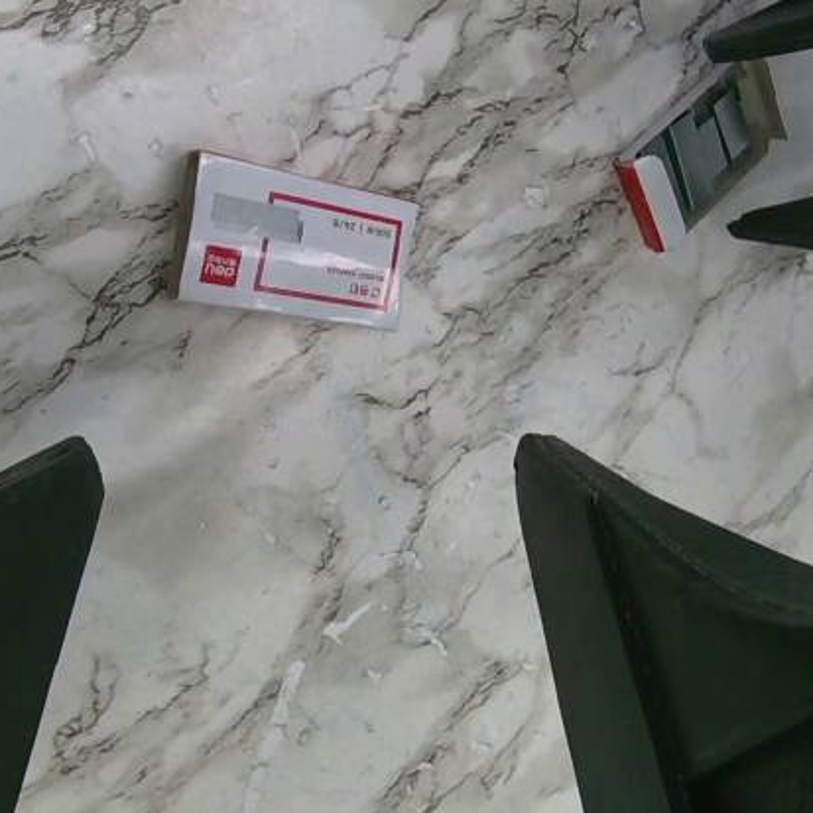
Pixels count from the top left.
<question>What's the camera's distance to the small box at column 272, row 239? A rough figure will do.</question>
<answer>It's roughly 8 inches from the lens.</answer>
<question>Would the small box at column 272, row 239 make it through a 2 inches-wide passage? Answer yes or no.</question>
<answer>Yes.</answer>
